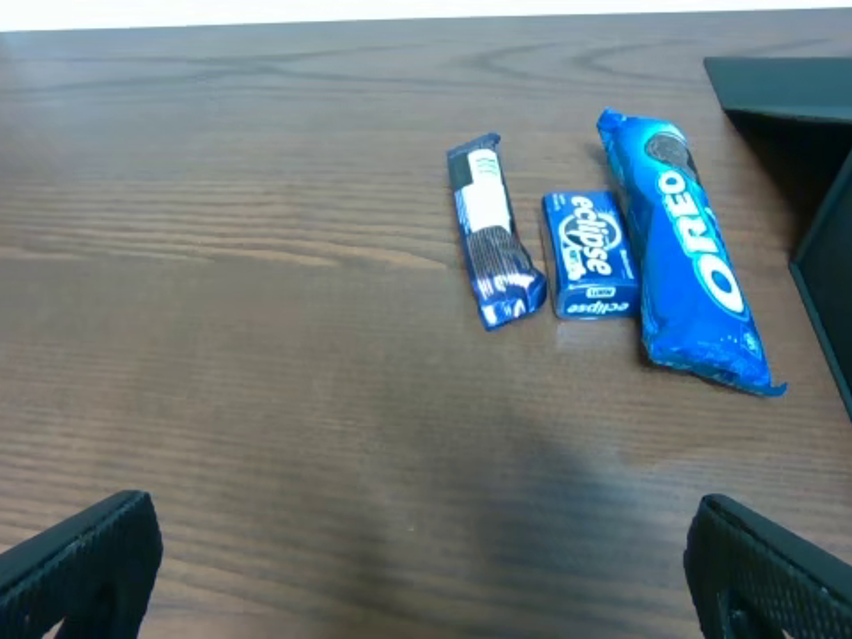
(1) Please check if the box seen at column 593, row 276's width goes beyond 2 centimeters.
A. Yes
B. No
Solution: A. Yes
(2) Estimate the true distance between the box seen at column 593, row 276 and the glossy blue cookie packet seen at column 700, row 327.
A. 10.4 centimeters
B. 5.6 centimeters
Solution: B. 5.6 centimeters
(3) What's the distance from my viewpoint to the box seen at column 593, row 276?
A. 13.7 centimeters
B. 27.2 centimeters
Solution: B. 27.2 centimeters
